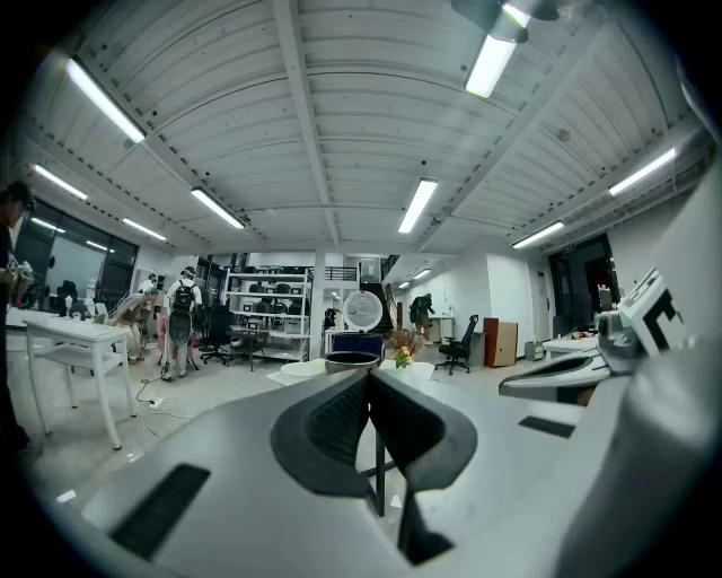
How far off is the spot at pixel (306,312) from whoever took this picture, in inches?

142.8in.

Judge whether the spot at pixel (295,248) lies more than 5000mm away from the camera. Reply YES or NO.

NO.

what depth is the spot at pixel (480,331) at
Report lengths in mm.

3347mm.

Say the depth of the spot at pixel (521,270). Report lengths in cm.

326.0cm.

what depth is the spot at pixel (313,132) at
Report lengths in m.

1.262m.

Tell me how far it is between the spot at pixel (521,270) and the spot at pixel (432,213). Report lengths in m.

2.759m.

